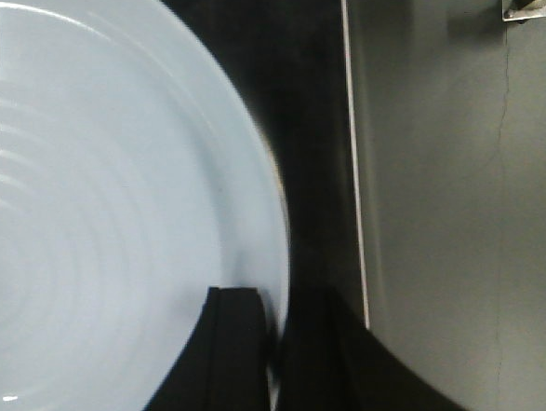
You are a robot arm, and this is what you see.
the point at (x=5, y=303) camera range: 14.3 cm
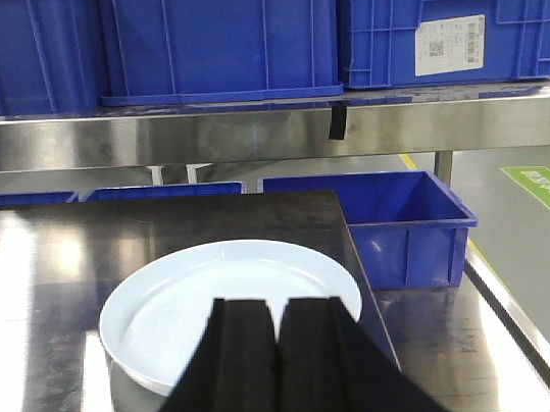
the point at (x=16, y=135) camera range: 58.5 cm
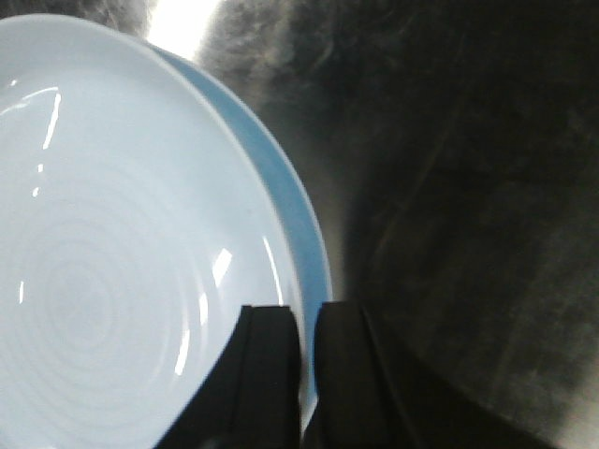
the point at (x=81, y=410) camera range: 15.4 cm
